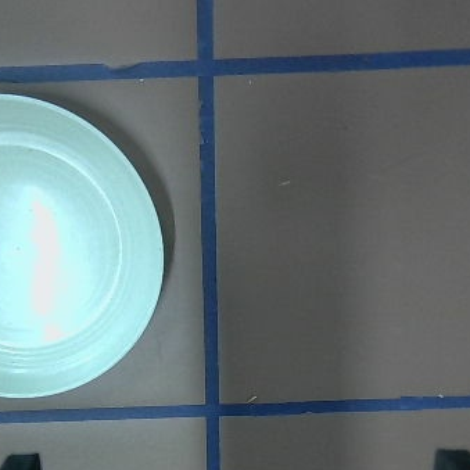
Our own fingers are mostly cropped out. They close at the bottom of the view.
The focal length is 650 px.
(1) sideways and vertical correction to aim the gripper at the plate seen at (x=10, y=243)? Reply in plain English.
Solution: Jog 139 mm to the left and 23 mm up.
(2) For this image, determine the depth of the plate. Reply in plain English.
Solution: About 435 mm.
